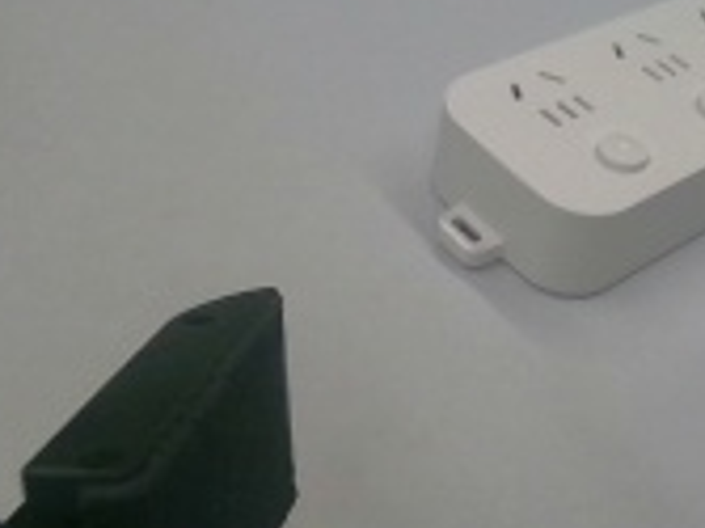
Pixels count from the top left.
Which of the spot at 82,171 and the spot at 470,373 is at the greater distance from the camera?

The spot at 82,171.

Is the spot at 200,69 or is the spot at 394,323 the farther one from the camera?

The spot at 200,69.

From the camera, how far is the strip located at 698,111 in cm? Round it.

Roughly 26 cm.

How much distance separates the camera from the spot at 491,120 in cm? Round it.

Roughly 25 cm.

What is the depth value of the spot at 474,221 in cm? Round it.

Roughly 25 cm.

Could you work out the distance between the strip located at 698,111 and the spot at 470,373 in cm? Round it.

Roughly 10 cm.

